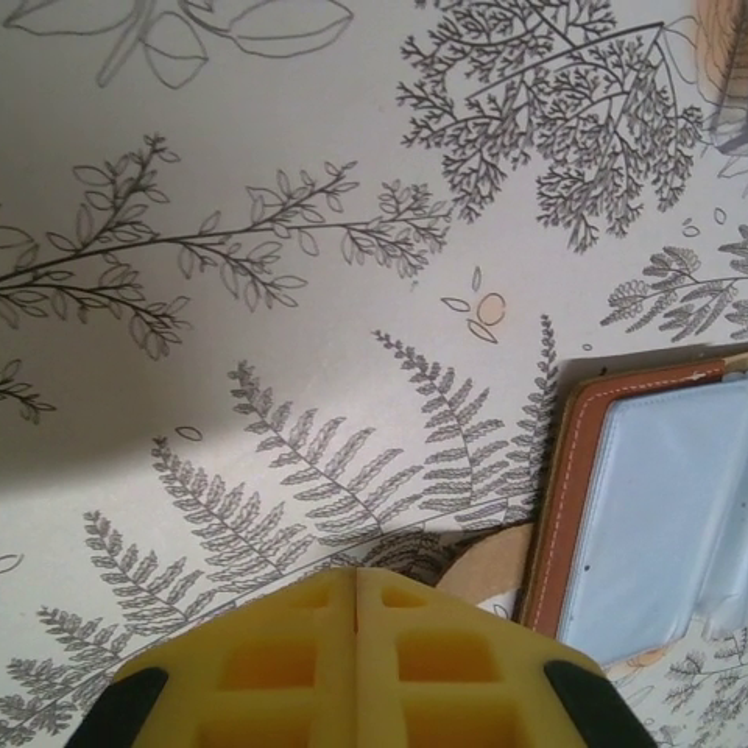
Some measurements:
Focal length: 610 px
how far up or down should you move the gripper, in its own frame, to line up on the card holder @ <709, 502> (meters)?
Down: 0.041 m

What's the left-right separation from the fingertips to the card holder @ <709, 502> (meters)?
Right: 0.107 m

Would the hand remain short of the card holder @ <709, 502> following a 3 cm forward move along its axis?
Yep

